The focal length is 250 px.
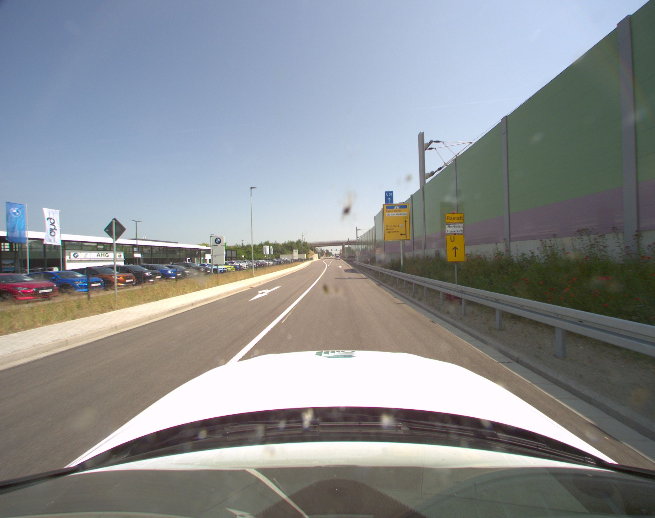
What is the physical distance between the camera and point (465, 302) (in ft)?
20.4

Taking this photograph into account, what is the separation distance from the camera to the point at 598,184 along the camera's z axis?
5.93 meters

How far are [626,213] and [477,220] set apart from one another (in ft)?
18.8

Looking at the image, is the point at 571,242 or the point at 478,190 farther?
the point at 478,190

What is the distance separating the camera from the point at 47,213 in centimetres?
2498

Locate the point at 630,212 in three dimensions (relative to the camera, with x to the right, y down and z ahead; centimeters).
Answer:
(643, -97, 528)

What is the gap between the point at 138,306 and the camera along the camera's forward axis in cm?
873

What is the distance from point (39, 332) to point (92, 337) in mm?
1351

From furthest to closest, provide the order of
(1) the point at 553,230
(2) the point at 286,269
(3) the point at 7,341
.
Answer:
(2) the point at 286,269
(1) the point at 553,230
(3) the point at 7,341

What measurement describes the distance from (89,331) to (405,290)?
10.4 meters

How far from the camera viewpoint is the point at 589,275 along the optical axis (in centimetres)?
512

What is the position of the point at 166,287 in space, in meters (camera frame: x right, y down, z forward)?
(-7.36, 1.33, 10.87)

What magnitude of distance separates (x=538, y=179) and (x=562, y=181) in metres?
0.86

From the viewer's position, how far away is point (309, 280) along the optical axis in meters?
18.0

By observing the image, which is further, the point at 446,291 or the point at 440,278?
the point at 440,278

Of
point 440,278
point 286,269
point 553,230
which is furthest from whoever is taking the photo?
point 286,269

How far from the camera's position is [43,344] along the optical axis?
4912 mm

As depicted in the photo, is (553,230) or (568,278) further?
(553,230)

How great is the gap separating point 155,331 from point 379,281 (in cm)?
1186

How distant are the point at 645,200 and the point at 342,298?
8.00 meters

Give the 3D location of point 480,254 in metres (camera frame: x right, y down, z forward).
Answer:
(6.56, -0.16, 10.84)

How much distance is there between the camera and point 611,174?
5637mm

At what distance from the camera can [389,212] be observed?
57.3 feet
